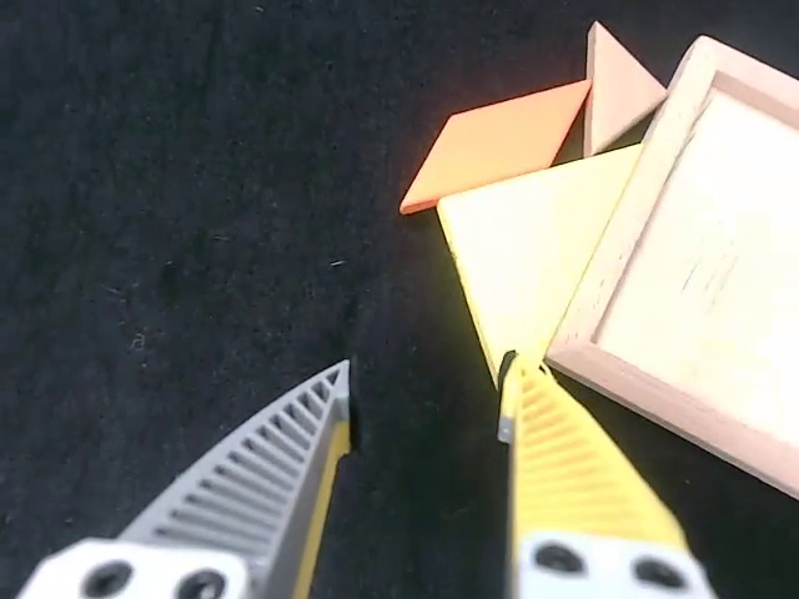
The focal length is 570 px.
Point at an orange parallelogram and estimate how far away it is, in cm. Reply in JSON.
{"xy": [499, 144], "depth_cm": 18.1}
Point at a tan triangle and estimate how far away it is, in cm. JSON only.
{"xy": [617, 89], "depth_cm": 18.3}
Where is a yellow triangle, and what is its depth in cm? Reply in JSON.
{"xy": [537, 248], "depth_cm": 17.4}
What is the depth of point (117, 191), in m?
0.18
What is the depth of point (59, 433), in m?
0.16
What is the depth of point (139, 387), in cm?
16.7
